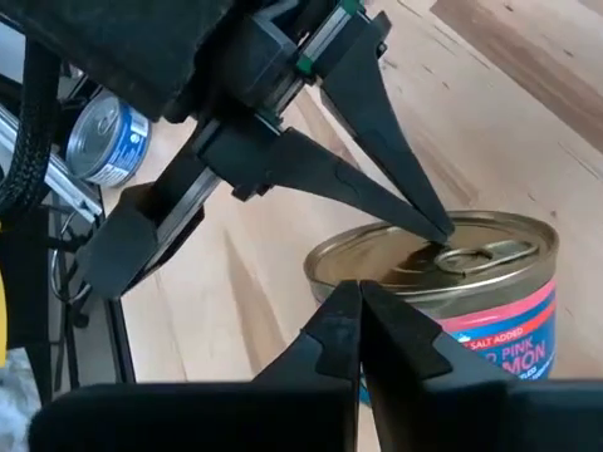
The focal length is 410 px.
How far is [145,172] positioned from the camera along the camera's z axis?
37.7 cm

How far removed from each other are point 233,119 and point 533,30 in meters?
0.165

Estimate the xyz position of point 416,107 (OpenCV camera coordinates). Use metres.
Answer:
(0.064, -0.066, 0.225)

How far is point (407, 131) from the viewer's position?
22.5 centimetres

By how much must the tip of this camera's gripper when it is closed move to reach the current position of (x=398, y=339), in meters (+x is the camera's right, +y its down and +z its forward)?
(0.000, 0.001, -0.037)

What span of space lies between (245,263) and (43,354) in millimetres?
2110

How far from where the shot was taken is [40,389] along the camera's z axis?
1867 millimetres

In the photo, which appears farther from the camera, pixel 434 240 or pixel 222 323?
pixel 222 323

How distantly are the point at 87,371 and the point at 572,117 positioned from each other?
81.18 inches

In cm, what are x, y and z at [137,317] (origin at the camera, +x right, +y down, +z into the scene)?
(-12.7, 7.1, 32.4)

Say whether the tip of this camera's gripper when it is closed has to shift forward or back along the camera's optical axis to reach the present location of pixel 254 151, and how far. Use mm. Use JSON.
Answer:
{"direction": "forward", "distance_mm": 22}

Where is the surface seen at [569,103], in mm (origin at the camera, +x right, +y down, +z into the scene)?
(122, -56, 178)

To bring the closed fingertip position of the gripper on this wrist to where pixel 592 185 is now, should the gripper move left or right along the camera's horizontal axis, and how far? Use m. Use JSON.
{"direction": "right", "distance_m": 0.105}

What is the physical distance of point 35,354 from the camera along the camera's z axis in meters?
1.916

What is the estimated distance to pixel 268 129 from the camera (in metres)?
0.129

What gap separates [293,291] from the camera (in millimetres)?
242

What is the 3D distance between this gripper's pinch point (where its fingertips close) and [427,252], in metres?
0.050

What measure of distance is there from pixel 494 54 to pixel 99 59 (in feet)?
0.636

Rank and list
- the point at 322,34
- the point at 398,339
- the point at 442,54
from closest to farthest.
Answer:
the point at 398,339 < the point at 322,34 < the point at 442,54

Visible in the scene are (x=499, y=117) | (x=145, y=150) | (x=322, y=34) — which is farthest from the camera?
(x=145, y=150)

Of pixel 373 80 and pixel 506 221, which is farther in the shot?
pixel 506 221

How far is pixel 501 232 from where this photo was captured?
144 millimetres

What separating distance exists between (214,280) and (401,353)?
9.09 inches

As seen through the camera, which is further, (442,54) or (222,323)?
(222,323)

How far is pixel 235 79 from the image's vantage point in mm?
122

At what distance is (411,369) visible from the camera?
0.204ft

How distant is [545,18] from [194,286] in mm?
265
